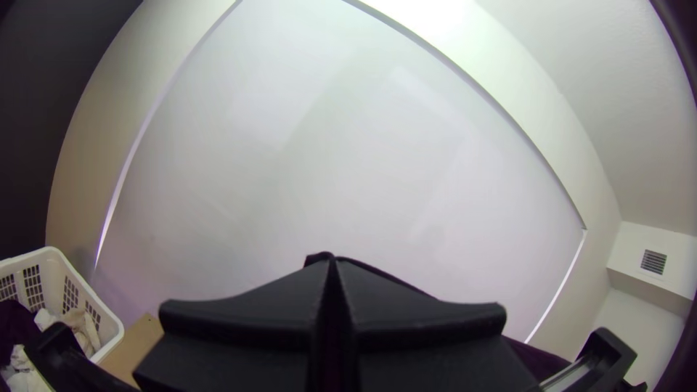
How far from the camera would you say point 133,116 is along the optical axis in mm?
658

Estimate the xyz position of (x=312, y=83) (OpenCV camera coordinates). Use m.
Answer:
(-0.054, -0.345, 0.678)

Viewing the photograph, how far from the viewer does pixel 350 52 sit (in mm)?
675

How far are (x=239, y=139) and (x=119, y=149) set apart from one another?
1.692ft

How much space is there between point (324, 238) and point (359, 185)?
7.07 inches

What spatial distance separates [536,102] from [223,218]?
119.6 centimetres

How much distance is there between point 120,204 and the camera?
0.68 m

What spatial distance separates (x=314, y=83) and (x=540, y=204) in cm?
94.4

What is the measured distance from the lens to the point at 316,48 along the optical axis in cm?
67.1

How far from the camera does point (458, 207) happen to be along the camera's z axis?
717mm

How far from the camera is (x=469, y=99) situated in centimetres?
69.3

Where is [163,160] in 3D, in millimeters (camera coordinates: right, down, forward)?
(-538, -129, 671)

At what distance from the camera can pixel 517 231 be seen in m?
0.73

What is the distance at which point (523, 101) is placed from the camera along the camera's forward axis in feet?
2.21

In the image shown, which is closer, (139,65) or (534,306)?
(139,65)

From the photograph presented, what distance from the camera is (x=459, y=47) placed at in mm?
660

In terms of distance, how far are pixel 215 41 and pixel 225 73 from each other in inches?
5.82

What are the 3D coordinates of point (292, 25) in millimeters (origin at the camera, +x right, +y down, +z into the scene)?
(-125, -570, 662)

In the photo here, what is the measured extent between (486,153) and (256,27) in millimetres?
869

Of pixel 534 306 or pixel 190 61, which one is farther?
pixel 534 306
